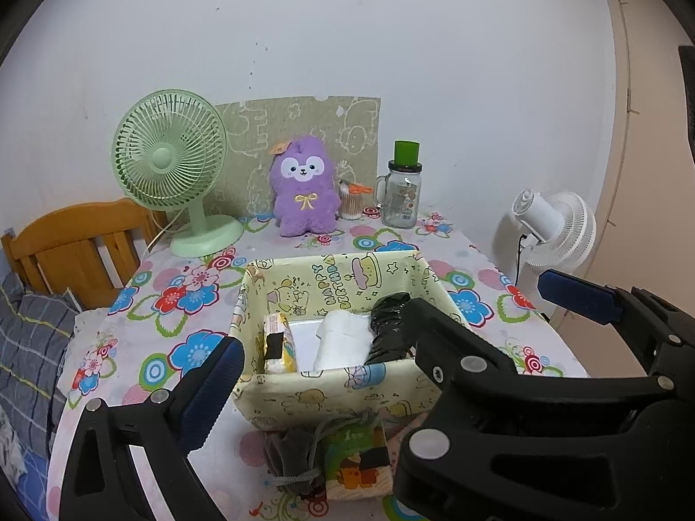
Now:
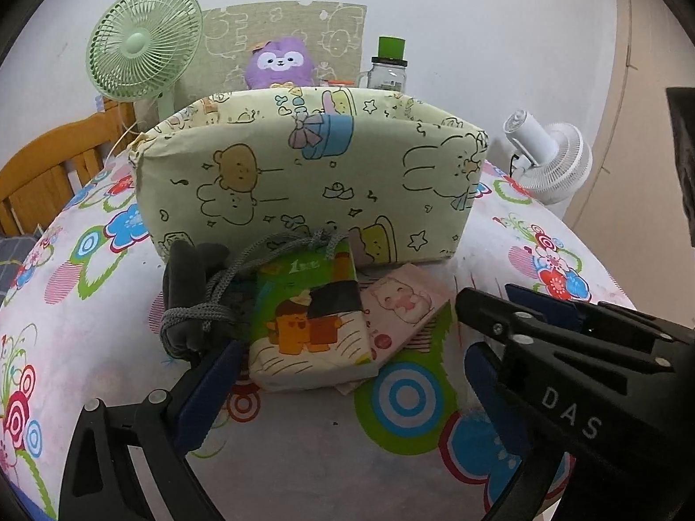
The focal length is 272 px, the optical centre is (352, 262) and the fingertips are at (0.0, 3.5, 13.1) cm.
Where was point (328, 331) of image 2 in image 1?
[371, 477]
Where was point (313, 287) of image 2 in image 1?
[361, 451]
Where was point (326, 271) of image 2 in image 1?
[368, 440]
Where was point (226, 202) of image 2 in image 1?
[302, 407]
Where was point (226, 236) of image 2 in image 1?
[300, 419]
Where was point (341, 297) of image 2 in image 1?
[377, 457]
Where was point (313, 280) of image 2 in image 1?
[360, 445]
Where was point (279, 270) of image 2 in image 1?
[338, 436]
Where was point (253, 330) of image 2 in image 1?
[327, 474]
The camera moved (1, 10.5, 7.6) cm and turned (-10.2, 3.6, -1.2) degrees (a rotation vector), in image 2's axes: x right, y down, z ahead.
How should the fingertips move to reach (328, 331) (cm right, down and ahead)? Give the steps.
In image 1: (371, 477)
Lens distortion: too large to triangulate
Depth by eye ≈ 11.1 cm
Right of the camera = (x − centre x) × depth / focal length = (328 − 352) × 11.1 / 272 = -1.0 cm
Down from the camera = (y − centre y) × depth / focal length = (331 − 262) × 11.1 / 272 = 2.8 cm
From the fingertips = (right, down, depth) − fingertips = (-1.0, 2.8, 11.1) − (0.0, 3.5, 13.1) = (-1.0, -0.7, -2.0) cm
Would the fingertips close on that exact spot? maybe
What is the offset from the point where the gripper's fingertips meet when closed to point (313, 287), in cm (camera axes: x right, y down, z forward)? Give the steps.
In image 1: (361, 451)
Lens distortion: too large to triangulate
Depth by eye ≈ 12.7 cm
Right of the camera = (x − centre x) × depth / focal length = (313 − 352) × 12.7 / 272 = -1.8 cm
Down from the camera = (y − centre y) × depth / focal length = (287 − 262) × 12.7 / 272 = 1.2 cm
From the fingertips = (right, down, depth) − fingertips = (-1.8, 1.2, 12.7) − (0.0, 3.5, 13.1) = (-1.8, -2.3, -0.4) cm
Would the fingertips close on that exact spot? no
